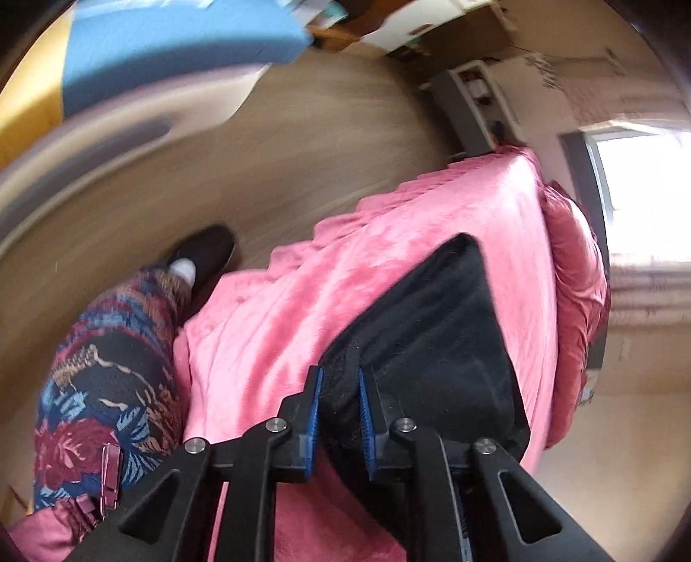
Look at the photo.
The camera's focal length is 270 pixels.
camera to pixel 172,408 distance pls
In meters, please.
About 0.119 metres from the camera.
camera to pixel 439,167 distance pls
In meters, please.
About 1.107 metres from the camera.
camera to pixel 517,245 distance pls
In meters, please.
About 0.352 metres from the camera.
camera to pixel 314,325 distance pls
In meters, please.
About 0.158 metres from the camera.
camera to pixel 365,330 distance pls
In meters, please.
About 0.146 metres from the camera.
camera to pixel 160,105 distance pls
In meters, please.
About 0.226 metres from the camera.
